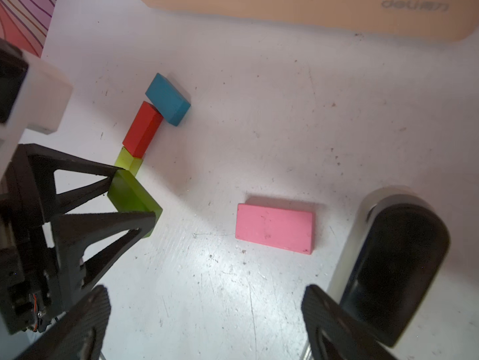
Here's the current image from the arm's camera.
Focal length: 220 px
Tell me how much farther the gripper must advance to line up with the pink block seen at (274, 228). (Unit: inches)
approximately 3.0 inches

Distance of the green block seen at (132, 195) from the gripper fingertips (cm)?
approximately 13.1 centimeters

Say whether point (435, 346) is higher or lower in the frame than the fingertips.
lower

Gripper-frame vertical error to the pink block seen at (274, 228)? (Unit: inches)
1.2 inches down

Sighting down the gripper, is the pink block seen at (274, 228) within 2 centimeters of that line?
no

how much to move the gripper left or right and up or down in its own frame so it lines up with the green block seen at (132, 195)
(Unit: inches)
2.8 inches to the left and 0.8 inches down

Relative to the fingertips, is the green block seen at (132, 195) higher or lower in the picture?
higher

